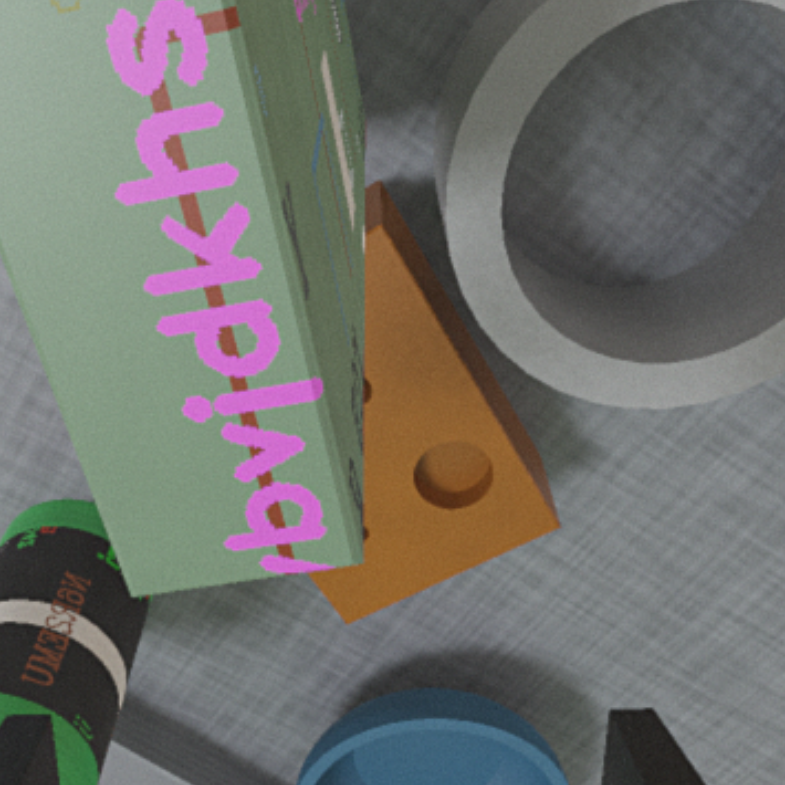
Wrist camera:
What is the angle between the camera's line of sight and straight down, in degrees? 27°.
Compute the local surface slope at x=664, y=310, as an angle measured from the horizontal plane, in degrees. 90°.
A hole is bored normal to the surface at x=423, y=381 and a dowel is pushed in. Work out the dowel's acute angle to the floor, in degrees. 90°.
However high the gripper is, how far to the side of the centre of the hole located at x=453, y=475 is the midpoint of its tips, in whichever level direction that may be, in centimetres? 4.4 cm.
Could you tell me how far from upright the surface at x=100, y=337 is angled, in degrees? 90°.
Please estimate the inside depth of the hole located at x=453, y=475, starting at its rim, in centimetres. 0.8 cm.
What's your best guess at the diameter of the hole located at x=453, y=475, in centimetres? 2.1 cm.
